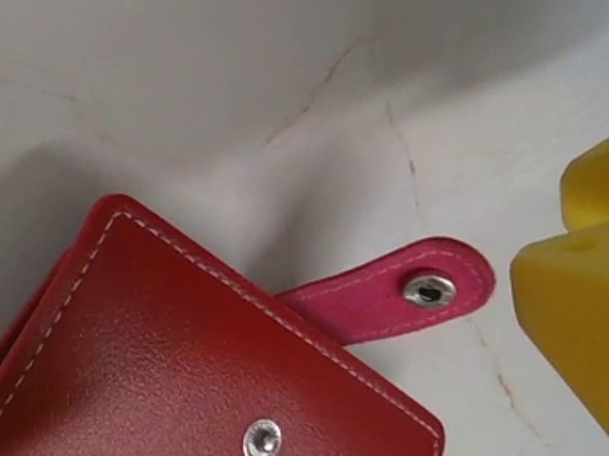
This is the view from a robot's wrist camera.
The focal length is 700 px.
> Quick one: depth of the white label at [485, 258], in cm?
White label not found
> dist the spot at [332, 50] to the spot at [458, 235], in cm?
6.3
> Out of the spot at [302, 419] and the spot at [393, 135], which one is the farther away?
spot at [393, 135]
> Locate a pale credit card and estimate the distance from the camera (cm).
Not in frame
